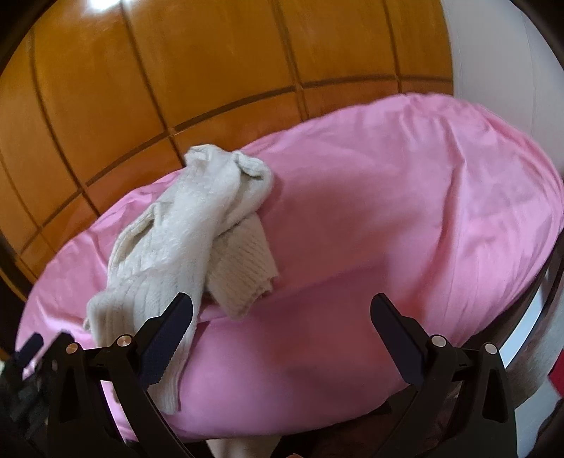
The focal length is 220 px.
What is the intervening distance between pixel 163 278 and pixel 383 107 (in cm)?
67.4

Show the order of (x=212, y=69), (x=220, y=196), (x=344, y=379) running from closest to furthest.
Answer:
(x=344, y=379) < (x=220, y=196) < (x=212, y=69)

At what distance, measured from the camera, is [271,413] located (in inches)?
5.85

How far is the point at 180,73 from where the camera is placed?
40.1 cm

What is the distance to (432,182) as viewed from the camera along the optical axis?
0.987 feet

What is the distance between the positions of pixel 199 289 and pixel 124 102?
585mm

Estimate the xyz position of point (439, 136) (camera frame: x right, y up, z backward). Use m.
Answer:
(0.380, 0.246, -0.390)

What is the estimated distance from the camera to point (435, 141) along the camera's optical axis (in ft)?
1.249

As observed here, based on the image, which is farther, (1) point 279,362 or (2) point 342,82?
(2) point 342,82

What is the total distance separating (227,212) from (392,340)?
0.257 m

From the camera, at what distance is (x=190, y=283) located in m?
0.200

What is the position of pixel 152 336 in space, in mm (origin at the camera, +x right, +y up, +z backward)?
(-52, -39, -67)

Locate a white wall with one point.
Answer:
[493,45]

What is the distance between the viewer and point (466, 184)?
0.881 feet

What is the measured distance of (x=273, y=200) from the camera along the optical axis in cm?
34.4

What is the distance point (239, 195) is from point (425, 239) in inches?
10.71

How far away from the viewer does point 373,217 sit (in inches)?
10.84

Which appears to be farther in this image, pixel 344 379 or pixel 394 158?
pixel 394 158
